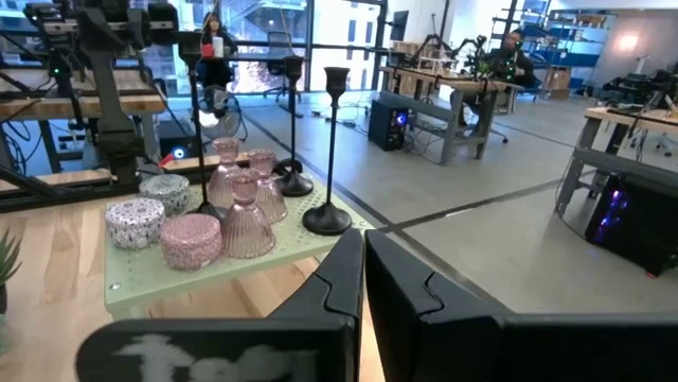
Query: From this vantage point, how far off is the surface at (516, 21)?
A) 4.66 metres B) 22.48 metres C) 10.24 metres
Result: A
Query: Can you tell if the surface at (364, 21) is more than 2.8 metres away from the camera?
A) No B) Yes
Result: B
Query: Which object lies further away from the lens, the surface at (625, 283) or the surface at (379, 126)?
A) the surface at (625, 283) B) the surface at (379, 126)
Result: B
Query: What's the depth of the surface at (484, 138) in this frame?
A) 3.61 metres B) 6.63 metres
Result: A
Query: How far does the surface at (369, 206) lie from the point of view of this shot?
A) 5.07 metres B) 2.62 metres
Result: B
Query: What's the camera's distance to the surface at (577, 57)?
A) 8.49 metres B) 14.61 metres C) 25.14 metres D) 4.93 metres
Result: D
